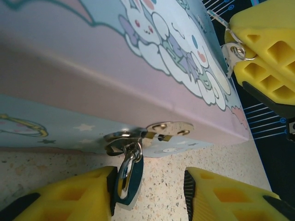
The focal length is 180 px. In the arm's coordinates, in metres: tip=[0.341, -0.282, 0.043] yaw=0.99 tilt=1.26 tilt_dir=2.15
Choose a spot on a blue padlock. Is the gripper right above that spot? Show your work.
Blue padlock: pixel (130, 181)
Going straight down, the gripper lands at: (109, 183)
Gap right in the picture ≈ -0.017 m, ignoring height (the point only appears right of the landing spot because of the viewpoint)
Gap up in the picture ≈ -0.007 m
Picture right, in the arm's axes = (cos(yaw), sin(yaw)) = (cos(0.99), sin(0.99)) = (0.549, 0.836)
Picture up, in the arm's axes = (-sin(yaw), cos(yaw)) = (-0.836, 0.549)
Move = gap right * picture right + gap up * picture up = -0.017 * (0.549, 0.836) + (-0.007) * (-0.836, 0.549) = (-0.003, -0.018) m
Goal = tip + move = (0.341, -0.282) + (-0.003, -0.018) = (0.338, -0.300) m
Length of the move = sqrt((-0.003)^2 + (-0.018)^2) = 0.018 m
Lined up (within 0.02 m)? 0.018 < 0.02, so yes
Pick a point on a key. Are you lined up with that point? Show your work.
Key: pixel (227, 59)
Going straight down, the gripper lands at: (109, 183)
Gap right in the picture ≈ 0.018 m
Gap up in the picture ≈ 0.069 m
Picture right, in the arm's axes = (cos(yaw), sin(yaw)) = (cos(0.99), sin(0.99)) = (0.549, 0.836)
Picture up, in the arm's axes = (-sin(yaw), cos(yaw)) = (-0.836, 0.549)
Move = gap right * picture right + gap up * picture up = 0.018 * (0.549, 0.836) + 0.069 * (-0.836, 0.549) = (-0.048, 0.053) m
Goal = tip + move = (0.341, -0.282) + (-0.048, 0.053) = (0.293, -0.229) m
Length of the move = sqrt((-0.048)^2 + 0.053^2) = 0.072 m
Lined up (within 0.02 m)? 0.072 >= 0.02, so no
